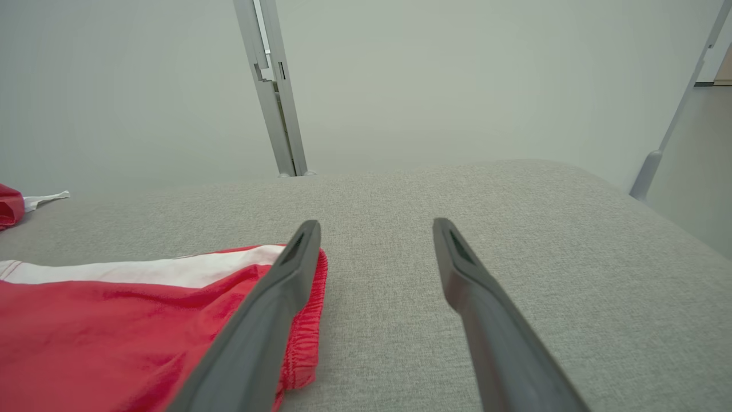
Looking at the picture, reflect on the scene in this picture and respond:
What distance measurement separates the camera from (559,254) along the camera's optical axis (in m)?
0.252

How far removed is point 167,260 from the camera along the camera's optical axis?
0.237 m

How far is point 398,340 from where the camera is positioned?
193mm

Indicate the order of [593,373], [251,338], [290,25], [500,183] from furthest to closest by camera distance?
[290,25] > [500,183] > [593,373] > [251,338]

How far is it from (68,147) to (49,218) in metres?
0.475

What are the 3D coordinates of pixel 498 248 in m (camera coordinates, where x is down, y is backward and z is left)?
(0.040, -0.261, -0.123)

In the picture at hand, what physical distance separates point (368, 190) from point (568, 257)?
22.6 centimetres

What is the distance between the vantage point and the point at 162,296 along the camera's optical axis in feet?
0.686

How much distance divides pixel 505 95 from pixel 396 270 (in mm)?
591

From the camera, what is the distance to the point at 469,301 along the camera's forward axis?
0.251 ft

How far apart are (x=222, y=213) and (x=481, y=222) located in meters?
0.298

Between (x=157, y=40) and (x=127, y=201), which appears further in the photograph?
(x=157, y=40)

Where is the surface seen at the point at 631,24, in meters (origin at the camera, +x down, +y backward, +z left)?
(-0.385, -0.569, -0.565)

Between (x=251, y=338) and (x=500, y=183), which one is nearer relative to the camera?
(x=251, y=338)

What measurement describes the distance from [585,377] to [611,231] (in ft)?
0.579

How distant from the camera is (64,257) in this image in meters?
0.287

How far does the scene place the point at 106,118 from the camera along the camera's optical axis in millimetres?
651

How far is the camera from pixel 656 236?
0.269 meters

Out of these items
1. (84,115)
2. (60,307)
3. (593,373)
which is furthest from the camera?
(84,115)

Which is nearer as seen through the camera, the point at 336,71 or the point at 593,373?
the point at 593,373

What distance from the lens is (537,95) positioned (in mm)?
649

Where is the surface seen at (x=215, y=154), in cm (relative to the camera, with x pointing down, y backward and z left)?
(-12.9, -70.9, 38.0)

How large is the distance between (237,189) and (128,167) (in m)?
0.544
